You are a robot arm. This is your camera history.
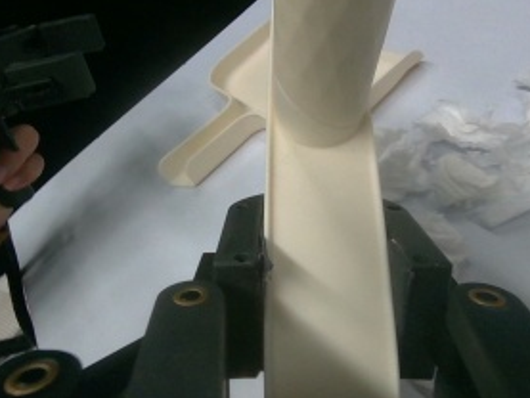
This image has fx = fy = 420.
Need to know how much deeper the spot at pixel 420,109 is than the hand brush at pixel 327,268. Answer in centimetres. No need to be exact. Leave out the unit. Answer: 18
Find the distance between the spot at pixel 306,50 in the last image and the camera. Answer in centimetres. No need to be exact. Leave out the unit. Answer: 8
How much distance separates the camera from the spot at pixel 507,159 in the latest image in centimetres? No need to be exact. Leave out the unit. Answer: 20
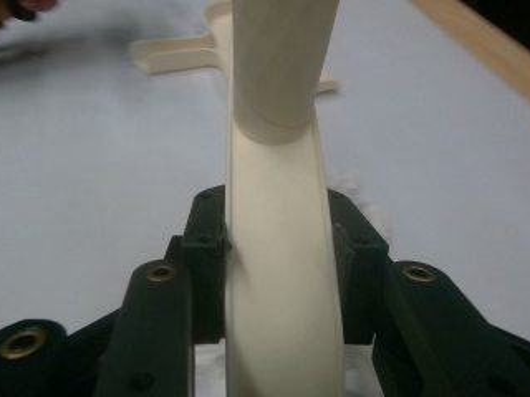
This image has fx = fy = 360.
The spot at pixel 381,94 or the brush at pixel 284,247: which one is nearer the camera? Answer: brush at pixel 284,247
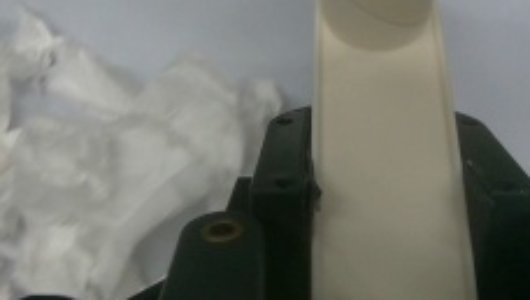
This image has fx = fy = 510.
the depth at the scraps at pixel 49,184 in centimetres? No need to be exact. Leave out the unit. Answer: 19
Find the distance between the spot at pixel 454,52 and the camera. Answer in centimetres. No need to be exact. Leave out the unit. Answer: 21
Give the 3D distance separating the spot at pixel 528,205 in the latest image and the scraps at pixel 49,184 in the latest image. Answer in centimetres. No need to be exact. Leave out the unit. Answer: 16
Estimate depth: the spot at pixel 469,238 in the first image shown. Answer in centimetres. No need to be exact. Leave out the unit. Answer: 20
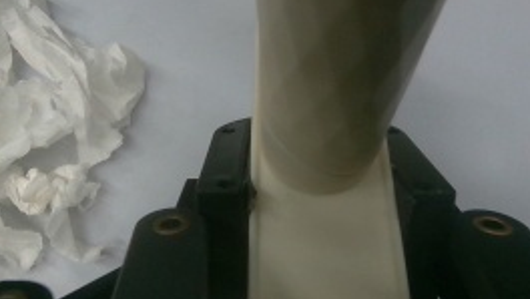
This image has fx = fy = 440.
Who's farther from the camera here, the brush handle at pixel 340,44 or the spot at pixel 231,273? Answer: spot at pixel 231,273
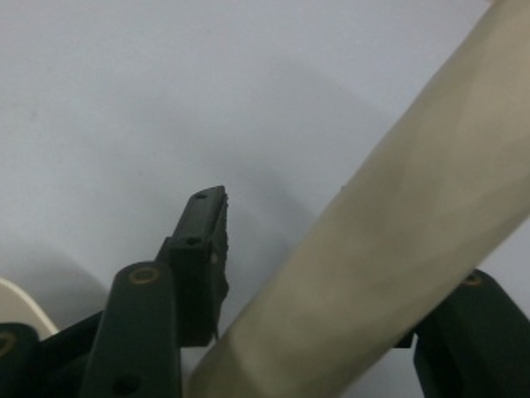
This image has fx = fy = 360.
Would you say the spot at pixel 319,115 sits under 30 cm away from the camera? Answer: yes
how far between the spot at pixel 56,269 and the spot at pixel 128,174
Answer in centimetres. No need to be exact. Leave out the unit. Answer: 5
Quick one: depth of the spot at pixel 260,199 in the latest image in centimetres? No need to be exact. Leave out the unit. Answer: 16
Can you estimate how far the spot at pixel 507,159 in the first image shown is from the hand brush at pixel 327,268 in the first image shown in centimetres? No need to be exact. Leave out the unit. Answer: 16
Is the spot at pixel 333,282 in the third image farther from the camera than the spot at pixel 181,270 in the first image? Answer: no
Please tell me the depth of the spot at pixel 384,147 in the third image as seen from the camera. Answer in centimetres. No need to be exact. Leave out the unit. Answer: 9
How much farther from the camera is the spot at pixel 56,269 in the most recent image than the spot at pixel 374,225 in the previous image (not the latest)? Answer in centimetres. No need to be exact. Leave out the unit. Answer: 5
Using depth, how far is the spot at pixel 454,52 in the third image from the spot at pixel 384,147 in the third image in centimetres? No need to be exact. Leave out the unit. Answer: 15
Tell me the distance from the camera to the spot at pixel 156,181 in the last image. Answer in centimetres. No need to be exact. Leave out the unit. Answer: 15
